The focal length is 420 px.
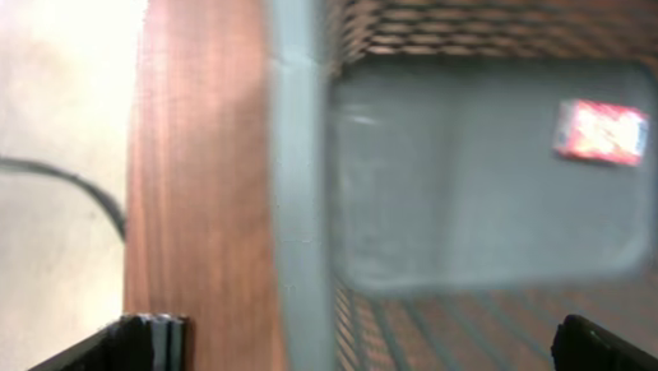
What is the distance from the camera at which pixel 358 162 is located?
40.3 centimetres

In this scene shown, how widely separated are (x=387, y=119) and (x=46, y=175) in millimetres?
1092

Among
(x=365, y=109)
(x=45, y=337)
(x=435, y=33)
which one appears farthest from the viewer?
(x=45, y=337)

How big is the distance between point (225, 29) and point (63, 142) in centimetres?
94.8

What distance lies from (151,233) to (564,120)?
0.43 m

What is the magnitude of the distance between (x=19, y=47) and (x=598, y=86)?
1.33m

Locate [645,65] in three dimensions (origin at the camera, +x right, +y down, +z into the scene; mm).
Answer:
(329, -125, 408)

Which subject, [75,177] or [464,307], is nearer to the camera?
[464,307]

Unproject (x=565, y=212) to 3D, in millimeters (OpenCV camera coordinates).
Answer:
(253, 29, 424)

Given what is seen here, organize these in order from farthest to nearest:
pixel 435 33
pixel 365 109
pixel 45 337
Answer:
pixel 45 337, pixel 365 109, pixel 435 33

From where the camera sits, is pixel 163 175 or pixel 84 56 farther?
pixel 84 56

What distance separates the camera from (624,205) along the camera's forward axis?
16.89 inches

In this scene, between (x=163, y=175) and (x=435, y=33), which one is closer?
(x=435, y=33)

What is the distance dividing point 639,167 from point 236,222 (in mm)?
434

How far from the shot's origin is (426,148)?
40.9cm

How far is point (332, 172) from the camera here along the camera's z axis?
1.321 ft

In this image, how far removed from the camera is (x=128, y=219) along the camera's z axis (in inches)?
16.20

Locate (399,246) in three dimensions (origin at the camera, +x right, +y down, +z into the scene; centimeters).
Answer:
(7.1, 6.1, 41.0)

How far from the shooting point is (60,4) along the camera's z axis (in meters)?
1.14

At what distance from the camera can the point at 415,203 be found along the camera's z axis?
1.342 ft

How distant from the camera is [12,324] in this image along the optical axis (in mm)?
1134

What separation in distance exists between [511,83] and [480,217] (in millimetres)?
141

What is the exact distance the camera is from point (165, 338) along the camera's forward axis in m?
0.40
